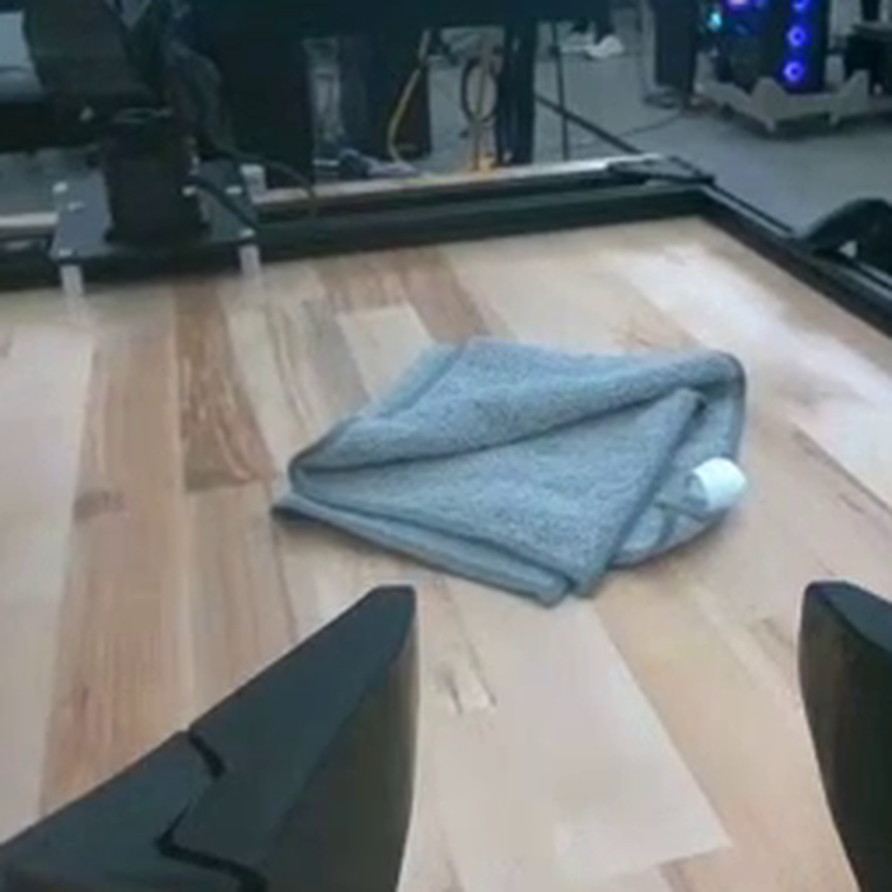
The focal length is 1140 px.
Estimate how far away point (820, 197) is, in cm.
373.7
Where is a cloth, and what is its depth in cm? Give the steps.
Pixel: (508, 470)
Endpoints: (294, 460), (689, 480)
Size in pixels = sqrt((689 - 294)^2 + (480 - 460)^2) = 396 px
Real size: about 15.4 cm
Distance = focal length * real size / size in pixels = 1140 * 15.4 / 396 = 44.3 cm
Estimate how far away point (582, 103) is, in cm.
515.4
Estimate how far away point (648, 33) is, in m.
5.212
